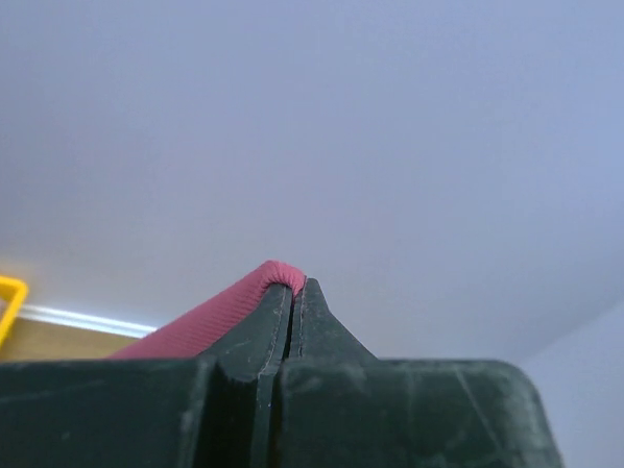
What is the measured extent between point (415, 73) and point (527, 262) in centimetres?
39.1

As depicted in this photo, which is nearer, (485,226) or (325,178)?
(325,178)

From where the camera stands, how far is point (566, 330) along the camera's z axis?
2.651 feet

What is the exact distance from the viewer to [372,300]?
68.4 centimetres

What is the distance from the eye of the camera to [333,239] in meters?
0.57

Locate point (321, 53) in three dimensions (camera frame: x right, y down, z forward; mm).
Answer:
(9, -171, 388)

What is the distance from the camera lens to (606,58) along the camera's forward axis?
412mm

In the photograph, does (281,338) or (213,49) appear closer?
(281,338)

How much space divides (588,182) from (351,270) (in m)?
0.34

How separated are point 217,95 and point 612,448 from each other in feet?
2.77

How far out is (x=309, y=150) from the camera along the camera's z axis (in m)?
0.46

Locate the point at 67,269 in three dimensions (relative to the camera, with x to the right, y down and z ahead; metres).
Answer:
(-0.344, 0.050, 0.570)

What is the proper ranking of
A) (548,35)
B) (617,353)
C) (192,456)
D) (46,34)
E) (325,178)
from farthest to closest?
(617,353) → (325,178) → (548,35) → (46,34) → (192,456)

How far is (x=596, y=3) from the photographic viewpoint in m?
0.37

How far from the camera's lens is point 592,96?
441 millimetres

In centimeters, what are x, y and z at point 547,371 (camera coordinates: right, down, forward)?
(48.3, 28.3, 82.5)

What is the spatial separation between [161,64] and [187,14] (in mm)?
54

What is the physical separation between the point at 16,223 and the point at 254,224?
29.4cm

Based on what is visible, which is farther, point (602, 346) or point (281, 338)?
point (602, 346)

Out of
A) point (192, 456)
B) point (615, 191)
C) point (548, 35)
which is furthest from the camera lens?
point (615, 191)

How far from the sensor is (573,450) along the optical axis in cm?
73.9

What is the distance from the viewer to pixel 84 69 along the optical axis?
38.0cm

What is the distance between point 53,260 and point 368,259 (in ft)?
1.45
